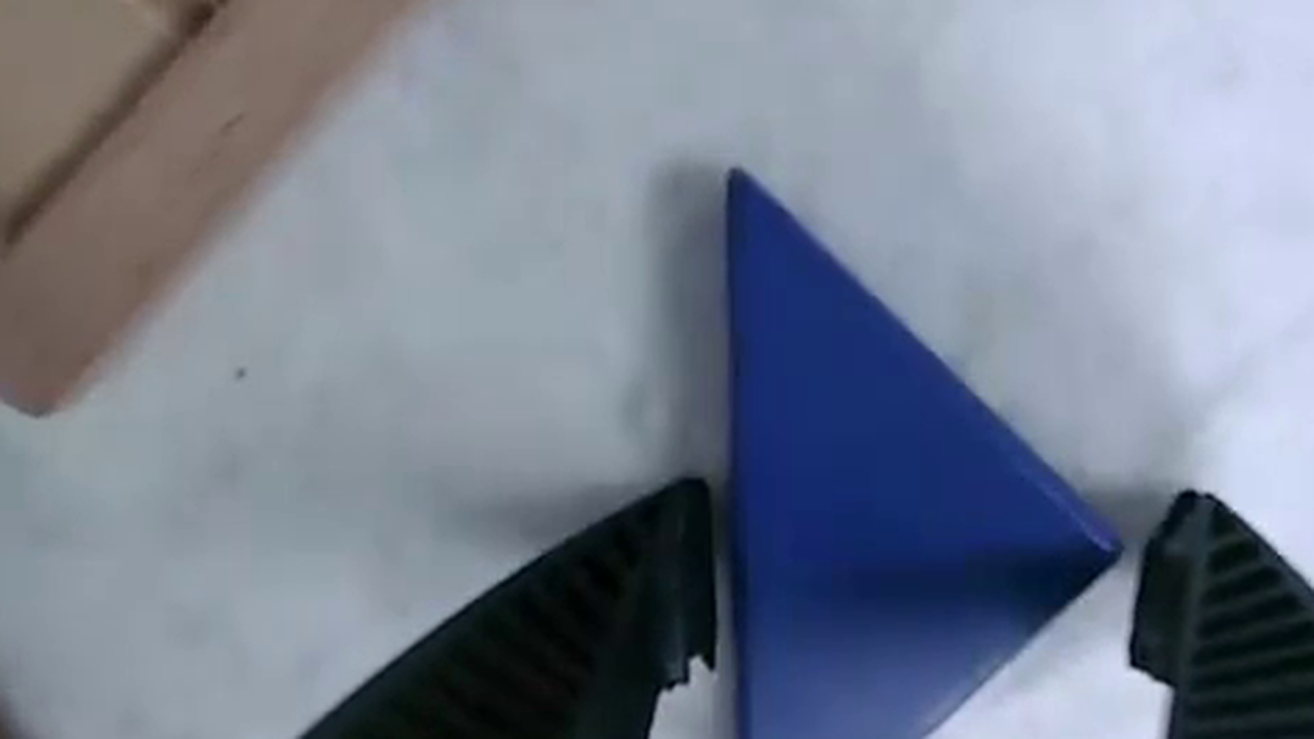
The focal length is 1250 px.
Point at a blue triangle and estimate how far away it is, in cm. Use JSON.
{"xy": [905, 542], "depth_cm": 11.3}
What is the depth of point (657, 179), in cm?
11.0
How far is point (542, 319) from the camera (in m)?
0.11
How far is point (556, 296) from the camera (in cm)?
11.2
